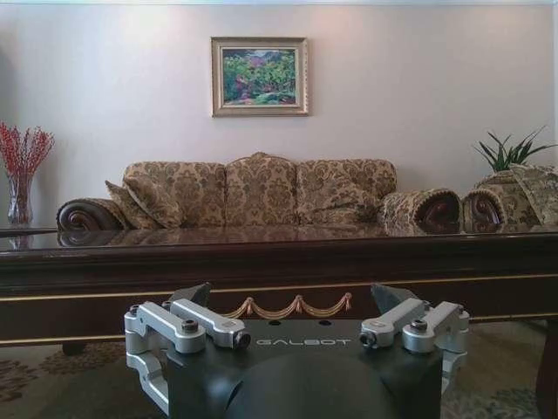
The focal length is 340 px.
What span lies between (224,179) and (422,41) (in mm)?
2025

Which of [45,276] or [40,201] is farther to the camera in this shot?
[40,201]

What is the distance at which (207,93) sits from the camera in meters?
2.730

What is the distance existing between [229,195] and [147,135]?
34.69 inches

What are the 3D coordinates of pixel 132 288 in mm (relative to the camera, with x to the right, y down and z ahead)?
(-300, 162, 716)

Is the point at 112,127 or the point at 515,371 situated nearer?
the point at 515,371

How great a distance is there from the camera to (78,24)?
2.677 metres

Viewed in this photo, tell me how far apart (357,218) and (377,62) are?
1.437 metres

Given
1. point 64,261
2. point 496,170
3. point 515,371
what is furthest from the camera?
point 496,170

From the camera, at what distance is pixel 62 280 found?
70.5 cm

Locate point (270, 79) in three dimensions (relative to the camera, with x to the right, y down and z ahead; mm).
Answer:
(-31, -1064, 2748)

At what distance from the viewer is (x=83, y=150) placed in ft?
8.779

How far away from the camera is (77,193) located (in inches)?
104.58

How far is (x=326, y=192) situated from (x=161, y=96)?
152.6 cm

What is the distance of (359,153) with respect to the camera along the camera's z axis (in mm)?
2789

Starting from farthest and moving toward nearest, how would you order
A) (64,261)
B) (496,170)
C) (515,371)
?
(496,170) > (515,371) > (64,261)

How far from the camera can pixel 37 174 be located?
2.656 meters

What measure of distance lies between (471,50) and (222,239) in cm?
310.8

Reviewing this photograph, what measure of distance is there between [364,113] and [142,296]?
2.517m

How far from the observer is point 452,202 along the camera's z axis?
1903 mm

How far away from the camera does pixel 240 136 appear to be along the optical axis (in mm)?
2744

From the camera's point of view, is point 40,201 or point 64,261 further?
point 40,201

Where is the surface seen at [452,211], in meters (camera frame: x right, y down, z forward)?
(1.001, 0.000, 1.911)
